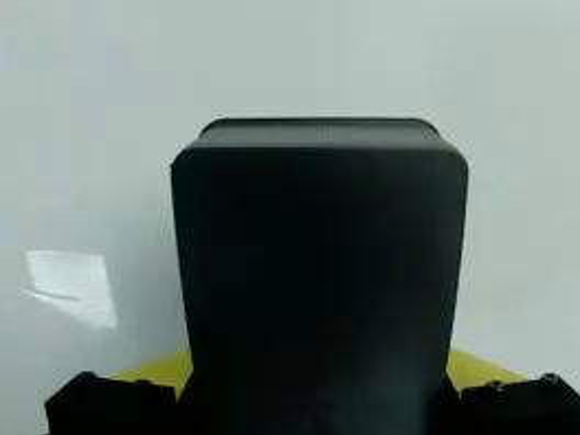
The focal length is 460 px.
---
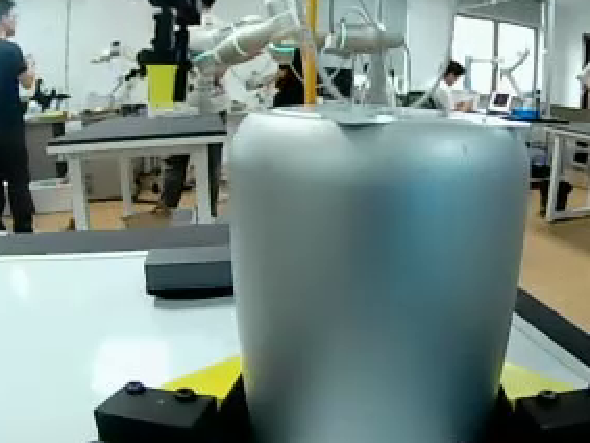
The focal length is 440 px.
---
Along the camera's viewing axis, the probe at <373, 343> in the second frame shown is 7.0 centimetres out.
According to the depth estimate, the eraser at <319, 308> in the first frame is 7.9 centimetres from the camera.
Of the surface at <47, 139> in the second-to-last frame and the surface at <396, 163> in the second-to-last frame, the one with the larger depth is the surface at <47, 139> in the second-to-last frame.
